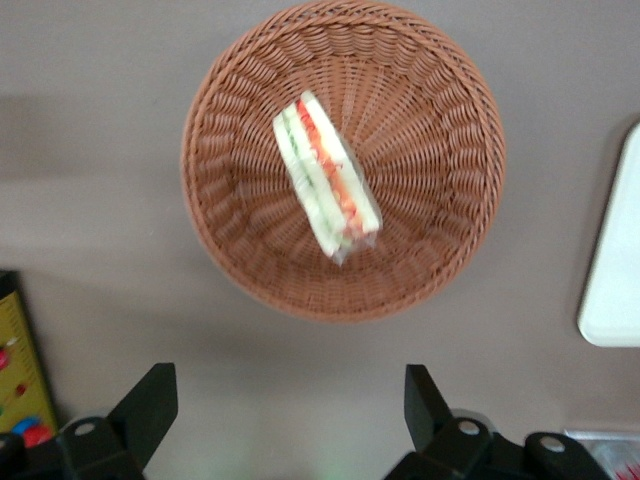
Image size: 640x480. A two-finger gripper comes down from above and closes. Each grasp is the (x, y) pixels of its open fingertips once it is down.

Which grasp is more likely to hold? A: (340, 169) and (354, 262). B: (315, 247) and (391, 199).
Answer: B

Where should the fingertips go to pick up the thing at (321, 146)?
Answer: [[286, 221], [385, 171]]

